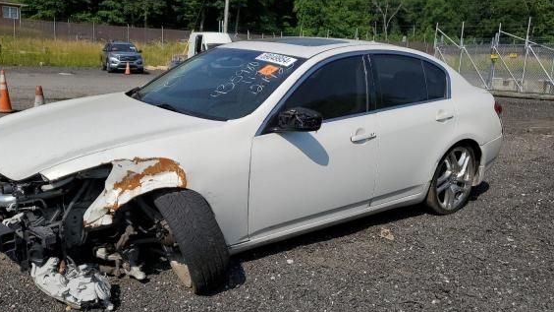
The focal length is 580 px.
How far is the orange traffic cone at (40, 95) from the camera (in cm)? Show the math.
Endpoints: (39, 85), (39, 106)
Actual size ~ 33.3 cm
Size in the image = 106 - 85 = 21 px
Distance from the camera = focal length * actual size / size in the image = 580 * 33.3 / 21 = 919.7 cm
